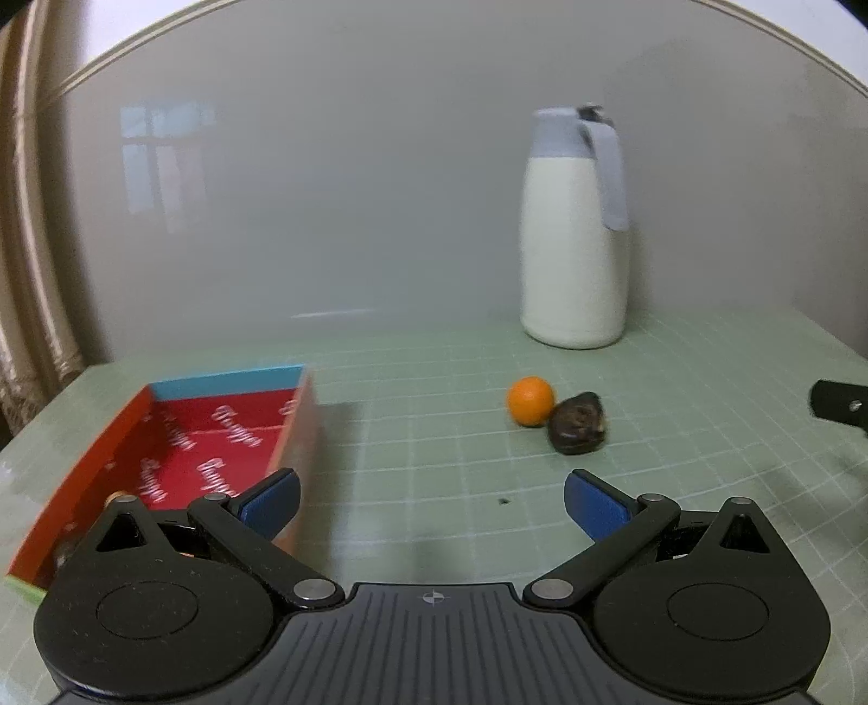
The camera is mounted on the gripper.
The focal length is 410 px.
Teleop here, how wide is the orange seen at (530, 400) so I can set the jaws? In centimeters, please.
Roughly 3.8 centimetres.
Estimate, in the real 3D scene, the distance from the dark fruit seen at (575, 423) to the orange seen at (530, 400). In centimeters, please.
Roughly 4.0 centimetres.
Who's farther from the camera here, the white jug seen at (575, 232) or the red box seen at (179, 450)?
The white jug.
